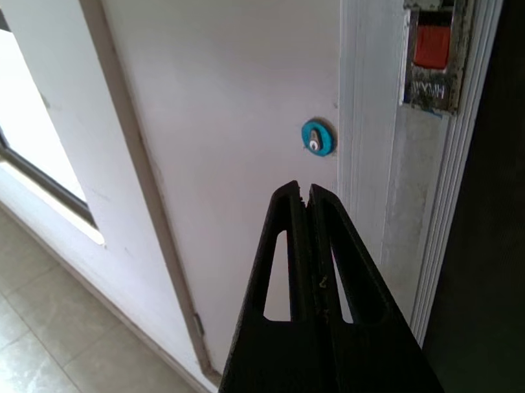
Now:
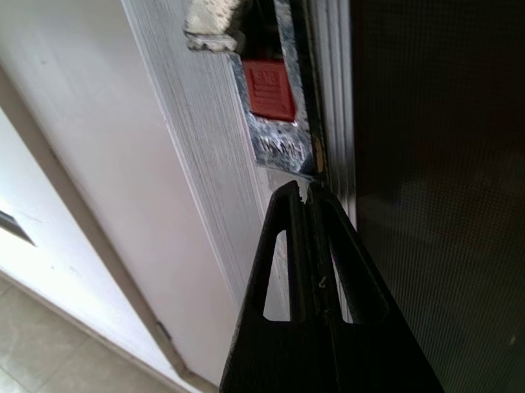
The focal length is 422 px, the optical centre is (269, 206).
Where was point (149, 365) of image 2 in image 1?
[175, 358]
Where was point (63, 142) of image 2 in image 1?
[154, 127]
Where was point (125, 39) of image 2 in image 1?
[241, 40]
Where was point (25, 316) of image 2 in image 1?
[65, 293]
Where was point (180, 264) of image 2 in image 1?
[234, 254]
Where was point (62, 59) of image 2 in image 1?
[176, 53]
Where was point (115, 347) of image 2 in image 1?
[144, 336]
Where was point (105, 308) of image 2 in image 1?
[146, 293]
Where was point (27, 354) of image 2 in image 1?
[61, 328]
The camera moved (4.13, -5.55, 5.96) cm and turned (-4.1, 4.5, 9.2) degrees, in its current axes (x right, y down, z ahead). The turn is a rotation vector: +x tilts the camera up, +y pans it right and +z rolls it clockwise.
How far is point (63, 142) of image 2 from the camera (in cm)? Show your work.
In image 1: (154, 127)
Lens distortion: small
With the camera's turn undone = (154, 127) rotated by (4.1, -4.5, -9.2) degrees = (101, 116)
Disparity in x = 101 - 63 = 38 px
Pixels from centre = 101 - 269 = -168 px
Depth = (focal length × move right - pixels from centre × move ahead) / disparity = (422 × 4.13 - (-168) × 5.96) / 38 = (1742.86 - (-1001.28)) / 38 = 2744.14 / 38 = 72.2 cm
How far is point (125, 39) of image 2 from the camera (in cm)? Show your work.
In image 1: (241, 40)
Lens distortion: small
With the camera's turn undone = (241, 40) rotated by (4.1, -4.5, -9.2) degrees = (176, 12)
Disparity in x = 176 - 125 = 51 px
Pixels from centre = 176 - 269 = -93 px
Depth = (focal length × move right - pixels from centre × move ahead) / disparity = (422 × 4.13 - (-93) × 5.96) / 51 = (1742.86 - (-554.28)) / 51 = 2297.14 / 51 = 45.0 cm
